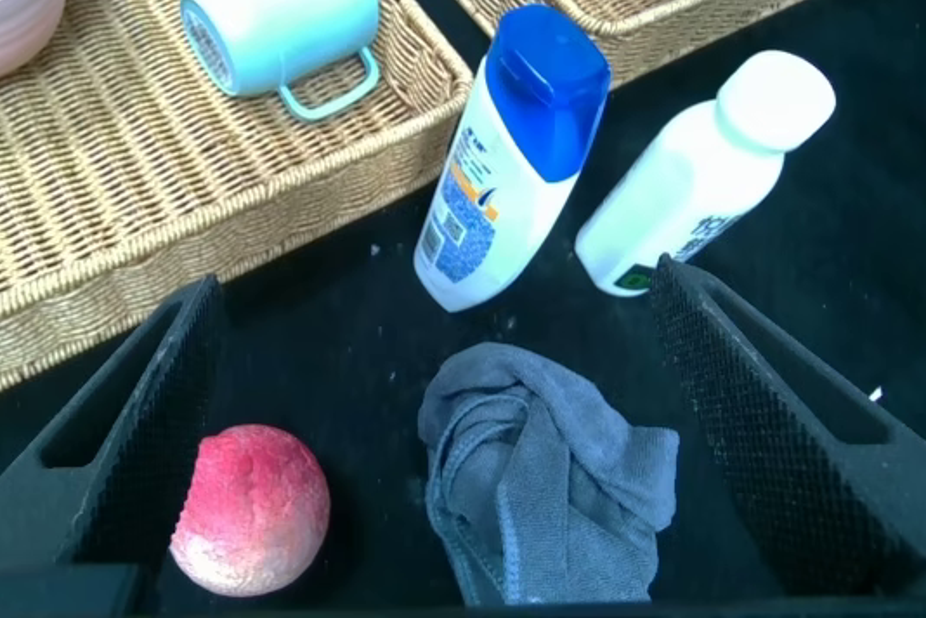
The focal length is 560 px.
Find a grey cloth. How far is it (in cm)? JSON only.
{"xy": [550, 490], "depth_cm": 22.2}
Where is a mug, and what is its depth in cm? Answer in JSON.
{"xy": [266, 37], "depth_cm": 30.8}
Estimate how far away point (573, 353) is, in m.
0.326
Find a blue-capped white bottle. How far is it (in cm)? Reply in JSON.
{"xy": [531, 117], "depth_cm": 19.7}
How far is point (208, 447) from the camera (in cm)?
21.7
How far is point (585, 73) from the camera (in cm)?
18.7
